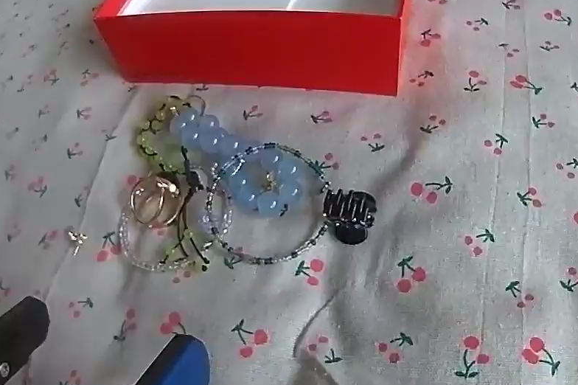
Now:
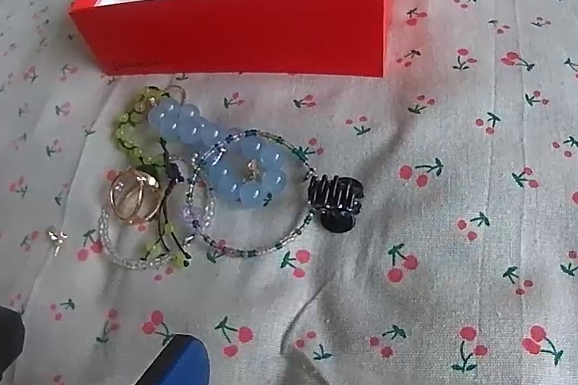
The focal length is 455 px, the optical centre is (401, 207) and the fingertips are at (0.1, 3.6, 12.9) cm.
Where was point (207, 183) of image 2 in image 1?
[226, 192]
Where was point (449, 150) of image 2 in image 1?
[458, 168]
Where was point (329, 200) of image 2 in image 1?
[344, 213]
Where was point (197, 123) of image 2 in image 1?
[217, 134]
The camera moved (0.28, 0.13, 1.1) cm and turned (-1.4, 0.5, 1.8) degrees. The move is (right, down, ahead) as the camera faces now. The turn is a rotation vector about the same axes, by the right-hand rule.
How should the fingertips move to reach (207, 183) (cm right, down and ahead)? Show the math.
Match in image 1: (226, 192)
Lens distortion: too large to triangulate
Depth ≈ 20.3 cm
Right of the camera ≈ -9.2 cm
Down from the camera ≈ -1.1 cm
Offset = (right, down, depth) − fingertips = (-9.2, -1.1, 20.3) − (0.1, 3.6, 12.9) = (-9.3, -4.7, 7.4) cm
Between the fingers? no
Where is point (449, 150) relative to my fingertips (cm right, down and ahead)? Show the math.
Match in image 1: (458, 168)
Lens distortion: small
With the camera's turn undone = (458, 168) rotated by (1.4, -0.5, -1.8) degrees = (453, 155)
Shift in y = 155 − 150 = 5 px, too small to triangulate
Depth ≈ 20.6 cm
Right of the camera = (x − centre x) × depth ÷ focal length = (449 − 401) × 20.6 ÷ 455 = 2.2 cm
Down from the camera = (y − centre y) × depth ÷ focal length = (150 − 207) × 20.6 ÷ 455 = -2.6 cm
Offset = (right, down, depth) − fingertips = (2.2, -2.6, 20.6) − (0.1, 3.6, 12.9) = (2.1, -6.2, 7.7) cm
Between the fingers? no
